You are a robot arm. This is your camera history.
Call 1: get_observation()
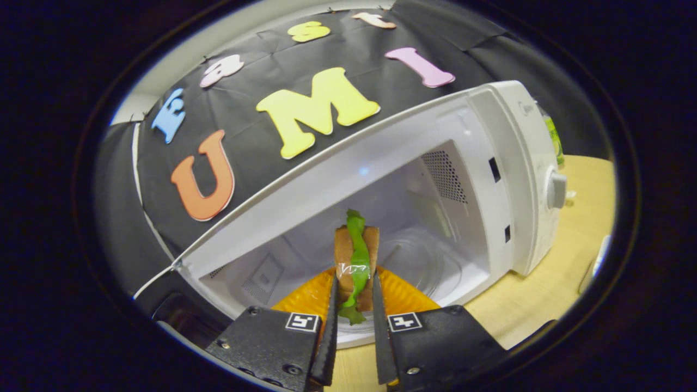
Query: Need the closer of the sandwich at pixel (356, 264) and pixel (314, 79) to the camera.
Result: The sandwich at pixel (356, 264)
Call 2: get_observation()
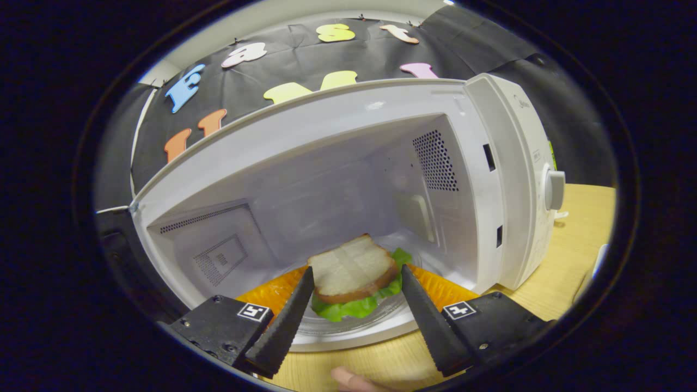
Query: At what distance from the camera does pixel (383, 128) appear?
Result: 0.107 meters
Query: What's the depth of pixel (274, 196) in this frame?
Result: 0.328 meters
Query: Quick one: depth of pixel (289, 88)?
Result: 0.471 meters
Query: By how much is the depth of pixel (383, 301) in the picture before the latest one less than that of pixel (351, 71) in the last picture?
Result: 0.416 meters
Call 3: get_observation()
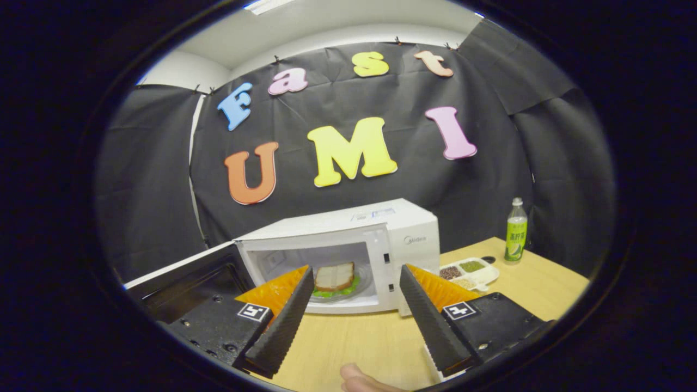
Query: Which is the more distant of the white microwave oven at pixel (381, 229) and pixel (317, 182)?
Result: Pixel (317, 182)
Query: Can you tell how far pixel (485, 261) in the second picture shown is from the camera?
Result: 0.121 meters
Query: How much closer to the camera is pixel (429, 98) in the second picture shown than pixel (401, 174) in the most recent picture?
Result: 0.595 meters
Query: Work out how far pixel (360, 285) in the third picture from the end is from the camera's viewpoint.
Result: 0.112 meters
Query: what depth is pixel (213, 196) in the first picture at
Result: 0.451 meters
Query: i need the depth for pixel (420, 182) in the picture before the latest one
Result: 0.184 meters
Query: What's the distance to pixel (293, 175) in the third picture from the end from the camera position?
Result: 0.096 meters
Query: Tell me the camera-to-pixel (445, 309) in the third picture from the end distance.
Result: 0.061 meters
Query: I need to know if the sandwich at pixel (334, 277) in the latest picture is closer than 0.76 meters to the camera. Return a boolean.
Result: True
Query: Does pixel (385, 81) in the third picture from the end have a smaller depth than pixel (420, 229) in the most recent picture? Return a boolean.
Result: False
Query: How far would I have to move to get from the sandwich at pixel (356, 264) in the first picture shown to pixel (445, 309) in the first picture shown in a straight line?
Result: 0.074 meters
